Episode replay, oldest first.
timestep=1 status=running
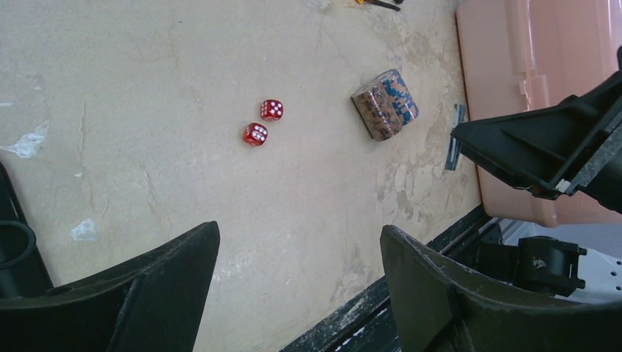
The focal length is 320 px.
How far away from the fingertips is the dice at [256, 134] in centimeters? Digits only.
17.5
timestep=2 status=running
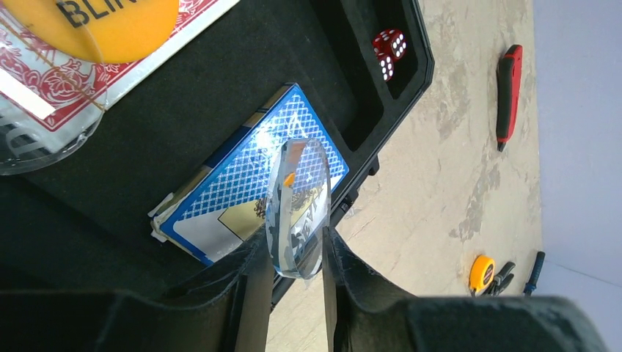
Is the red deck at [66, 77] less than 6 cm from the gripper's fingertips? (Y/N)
N.
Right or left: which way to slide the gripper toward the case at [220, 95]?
left
